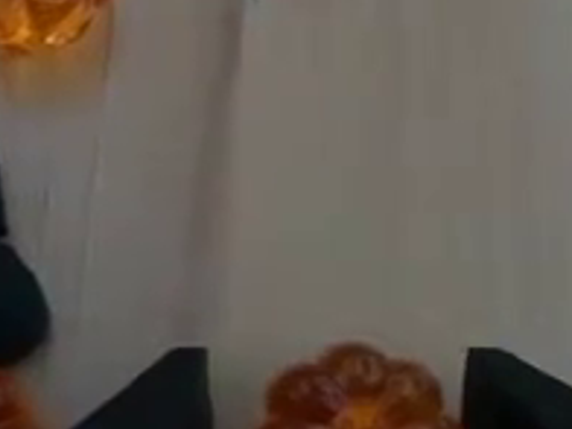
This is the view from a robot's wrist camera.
Find the distance between the surface at (x=208, y=348) and the camera. -> Judging by eye, the surface at (x=208, y=348) is 112 mm from the camera.
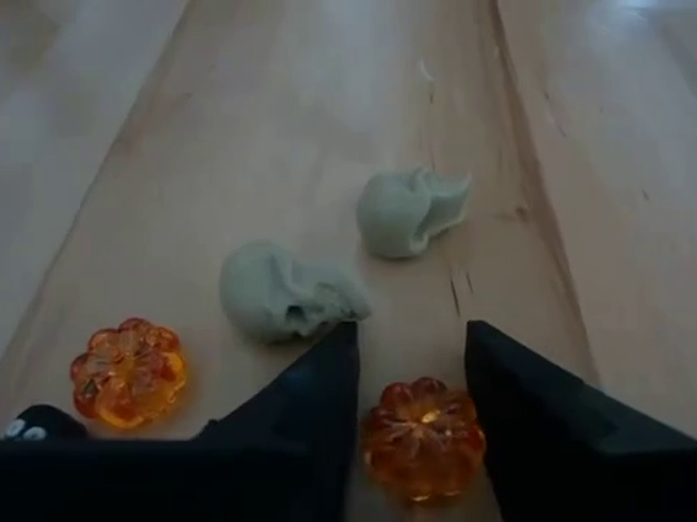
Find the distance between the surface at (x=244, y=389) and the camera. -> Judging by eye, the surface at (x=244, y=389) is 102 mm from the camera.
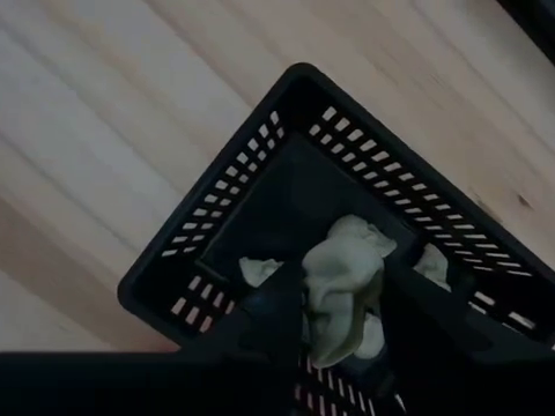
Find the distance between the surface at (x=29, y=184) and the camera. -> Judging by eye, the surface at (x=29, y=184) is 191 mm from the camera.
